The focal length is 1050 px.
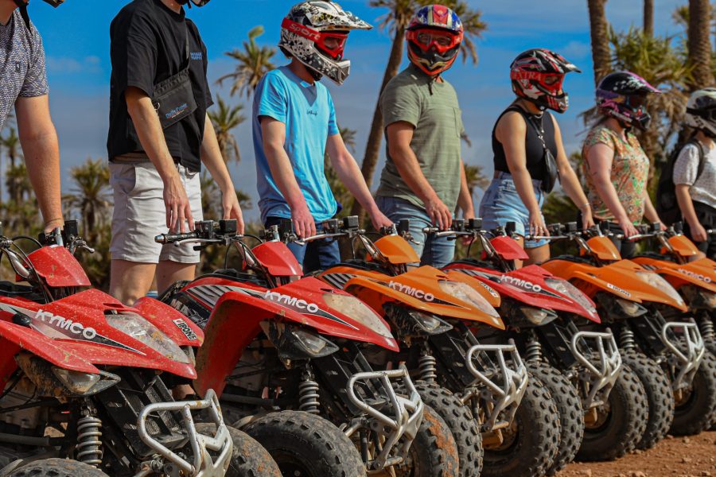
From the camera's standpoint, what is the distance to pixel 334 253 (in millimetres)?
5605

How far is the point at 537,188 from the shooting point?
24.1 ft

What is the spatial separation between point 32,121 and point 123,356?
1421mm

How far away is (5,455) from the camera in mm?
3324

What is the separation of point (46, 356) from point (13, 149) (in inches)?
2048

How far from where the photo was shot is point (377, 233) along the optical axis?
534 cm

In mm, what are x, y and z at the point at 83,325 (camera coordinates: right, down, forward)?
(-866, 274, 3307)

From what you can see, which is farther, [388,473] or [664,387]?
[664,387]

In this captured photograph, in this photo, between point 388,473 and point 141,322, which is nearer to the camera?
point 141,322

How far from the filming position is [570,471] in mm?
5746

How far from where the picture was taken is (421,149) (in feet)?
21.6

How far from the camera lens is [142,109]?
4.63 m

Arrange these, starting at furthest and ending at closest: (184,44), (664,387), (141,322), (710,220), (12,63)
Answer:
(710,220) > (664,387) > (184,44) > (12,63) > (141,322)

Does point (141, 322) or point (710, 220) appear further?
point (710, 220)

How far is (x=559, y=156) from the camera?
7691mm

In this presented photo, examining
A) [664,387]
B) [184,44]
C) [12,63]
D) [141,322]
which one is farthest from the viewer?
[664,387]

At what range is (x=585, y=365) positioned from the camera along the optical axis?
18.7 ft

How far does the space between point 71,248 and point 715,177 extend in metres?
6.75

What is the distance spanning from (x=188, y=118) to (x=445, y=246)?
2.04 meters

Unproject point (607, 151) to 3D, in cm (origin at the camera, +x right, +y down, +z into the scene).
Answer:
(189, -66, 796)

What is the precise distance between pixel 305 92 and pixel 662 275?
3.17m

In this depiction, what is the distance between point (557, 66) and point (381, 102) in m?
1.45

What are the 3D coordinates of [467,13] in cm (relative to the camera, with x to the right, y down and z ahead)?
(270, -554, 2586)
